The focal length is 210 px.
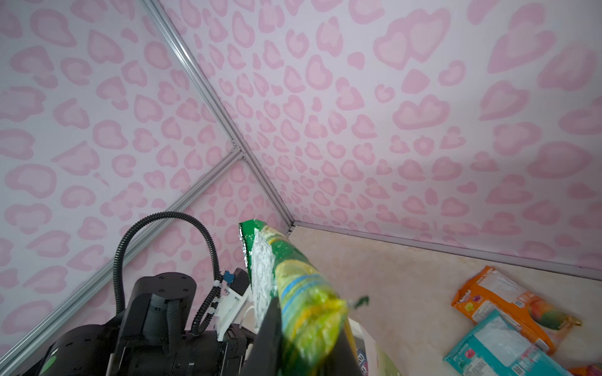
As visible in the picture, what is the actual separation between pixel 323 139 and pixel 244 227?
0.498 meters

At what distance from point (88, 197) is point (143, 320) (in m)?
0.466

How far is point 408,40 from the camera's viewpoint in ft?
1.220

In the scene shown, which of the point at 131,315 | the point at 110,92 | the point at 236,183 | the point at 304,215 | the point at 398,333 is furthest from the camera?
the point at 304,215

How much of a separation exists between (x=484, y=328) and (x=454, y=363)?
8.5 cm

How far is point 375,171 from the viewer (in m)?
0.583

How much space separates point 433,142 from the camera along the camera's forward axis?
453 mm

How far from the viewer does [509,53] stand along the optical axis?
1.036ft

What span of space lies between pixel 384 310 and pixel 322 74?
0.569 metres

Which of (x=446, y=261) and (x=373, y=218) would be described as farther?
(x=373, y=218)

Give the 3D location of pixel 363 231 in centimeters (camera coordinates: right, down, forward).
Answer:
(23.5, 14.3, 77.2)

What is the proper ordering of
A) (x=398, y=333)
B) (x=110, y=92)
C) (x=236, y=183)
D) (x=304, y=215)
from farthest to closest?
1. (x=304, y=215)
2. (x=236, y=183)
3. (x=110, y=92)
4. (x=398, y=333)

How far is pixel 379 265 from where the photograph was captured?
0.635m

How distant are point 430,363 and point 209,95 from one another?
90.0 cm

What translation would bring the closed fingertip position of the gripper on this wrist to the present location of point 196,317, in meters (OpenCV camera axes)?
(-0.139, 0.113, 0.192)

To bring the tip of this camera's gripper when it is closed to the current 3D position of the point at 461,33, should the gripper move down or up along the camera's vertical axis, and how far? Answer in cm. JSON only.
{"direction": "up", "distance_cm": 28.1}

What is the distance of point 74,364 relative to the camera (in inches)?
8.78

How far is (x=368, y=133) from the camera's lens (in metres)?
0.526

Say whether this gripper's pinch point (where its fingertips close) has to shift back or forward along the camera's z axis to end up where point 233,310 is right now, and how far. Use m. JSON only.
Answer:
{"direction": "forward", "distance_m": 0.222}

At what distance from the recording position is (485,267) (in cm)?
50.2

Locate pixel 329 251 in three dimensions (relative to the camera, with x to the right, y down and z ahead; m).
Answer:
(0.110, 0.209, 0.762)

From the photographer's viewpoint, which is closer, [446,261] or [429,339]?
[429,339]

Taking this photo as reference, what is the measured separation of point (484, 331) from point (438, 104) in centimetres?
41.1

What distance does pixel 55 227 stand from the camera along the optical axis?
487mm

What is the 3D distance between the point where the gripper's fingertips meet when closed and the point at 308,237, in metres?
0.784

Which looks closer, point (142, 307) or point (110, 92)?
point (142, 307)

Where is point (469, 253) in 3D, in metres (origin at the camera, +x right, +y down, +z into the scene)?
(0.449, 0.157, 0.553)
